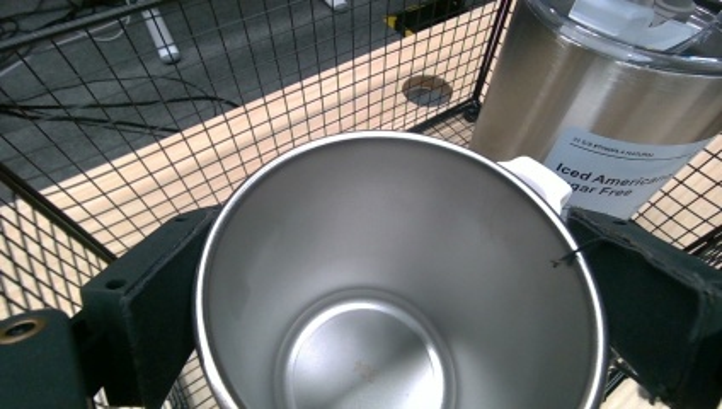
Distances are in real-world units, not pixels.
The straight-line distance between the spot at pixel 450,80 and the spot at pixel 721,232 is 9.6 inches.
Between the spot at pixel 450,80 and the spot at pixel 670,195, the one that lies farther from the camera is the spot at pixel 450,80.
Of the spot at pixel 501,86 and the spot at pixel 92,232, the one with the larger depth is the spot at pixel 92,232.
